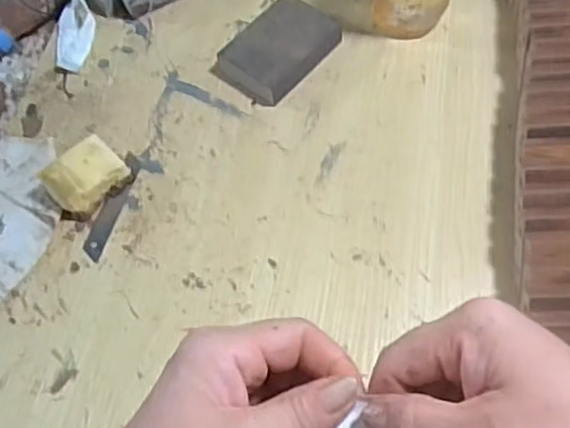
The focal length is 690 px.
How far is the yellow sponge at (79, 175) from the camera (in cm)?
56.4
